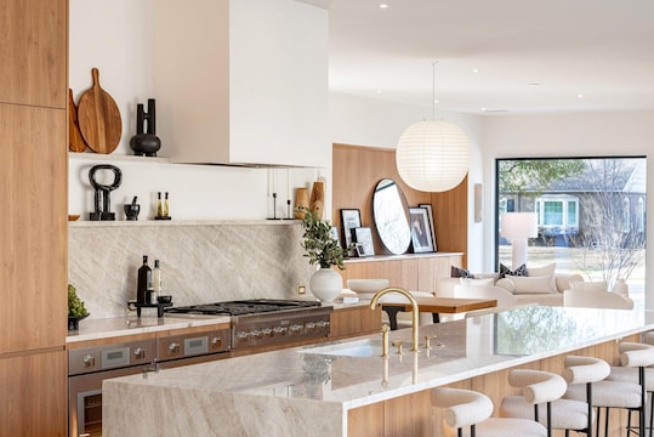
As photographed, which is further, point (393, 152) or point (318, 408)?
point (393, 152)

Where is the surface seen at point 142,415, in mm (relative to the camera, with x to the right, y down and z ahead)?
(-670, 717, 3943)

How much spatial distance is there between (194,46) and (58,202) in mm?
1869

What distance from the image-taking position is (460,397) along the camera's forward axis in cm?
424

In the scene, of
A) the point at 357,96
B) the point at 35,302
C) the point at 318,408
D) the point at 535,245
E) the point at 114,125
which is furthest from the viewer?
the point at 535,245

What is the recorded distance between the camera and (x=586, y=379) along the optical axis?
16.5 feet

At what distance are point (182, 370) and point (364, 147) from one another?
935cm

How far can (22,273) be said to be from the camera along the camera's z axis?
17.5ft

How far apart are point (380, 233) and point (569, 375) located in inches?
361

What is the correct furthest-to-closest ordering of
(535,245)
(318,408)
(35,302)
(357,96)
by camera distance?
1. (535,245)
2. (357,96)
3. (35,302)
4. (318,408)

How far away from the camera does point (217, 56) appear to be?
6.93m

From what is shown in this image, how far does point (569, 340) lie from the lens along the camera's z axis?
533cm

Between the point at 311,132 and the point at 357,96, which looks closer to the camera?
the point at 311,132

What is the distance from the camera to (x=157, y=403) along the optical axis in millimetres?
3906

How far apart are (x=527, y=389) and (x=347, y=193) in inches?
366

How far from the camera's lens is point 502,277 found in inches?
528

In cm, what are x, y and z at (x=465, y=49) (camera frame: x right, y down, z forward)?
(118, -144, 924)

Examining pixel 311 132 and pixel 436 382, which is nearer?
pixel 436 382

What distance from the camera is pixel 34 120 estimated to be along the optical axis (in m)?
5.41

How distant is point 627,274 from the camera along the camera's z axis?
1495 centimetres

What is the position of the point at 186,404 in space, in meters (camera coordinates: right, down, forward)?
(-0.50, 0.66, 3.84)

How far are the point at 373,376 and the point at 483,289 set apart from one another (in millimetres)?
6242

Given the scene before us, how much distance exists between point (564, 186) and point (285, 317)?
365 inches
